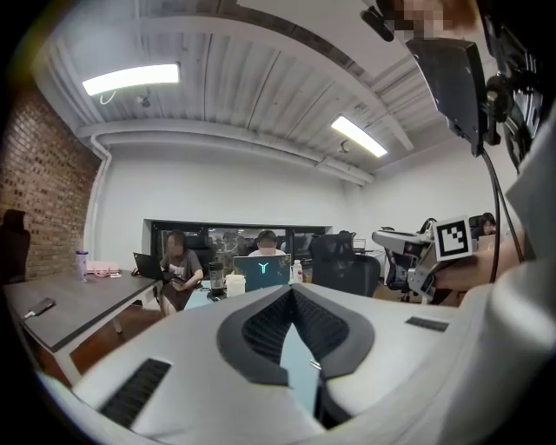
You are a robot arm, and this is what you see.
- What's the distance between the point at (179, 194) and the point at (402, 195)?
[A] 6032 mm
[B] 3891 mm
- [B]
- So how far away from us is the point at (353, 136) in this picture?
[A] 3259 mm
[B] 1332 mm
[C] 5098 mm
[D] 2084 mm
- [B]
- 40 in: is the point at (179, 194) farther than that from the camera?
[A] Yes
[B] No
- [A]
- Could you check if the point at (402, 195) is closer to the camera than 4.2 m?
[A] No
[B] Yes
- [B]
